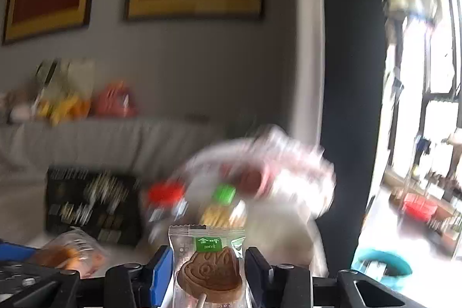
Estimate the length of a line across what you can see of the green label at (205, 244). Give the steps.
Physical size: about 1.4 cm
Endpoints: (196, 244), (221, 244)
Size in pixels = 221 - 196 = 25 px
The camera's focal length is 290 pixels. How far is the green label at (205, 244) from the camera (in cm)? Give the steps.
Distance from the camera = focal length * physical size / size in pixels = 290 * 1.4 / 25 = 16.2 cm
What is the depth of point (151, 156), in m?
1.195
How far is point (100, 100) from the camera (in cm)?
129.6
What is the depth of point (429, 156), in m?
2.087
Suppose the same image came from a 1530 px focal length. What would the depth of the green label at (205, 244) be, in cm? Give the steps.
Distance from the camera = focal length * physical size / size in pixels = 1530 * 1.4 / 25 = 85.7 cm
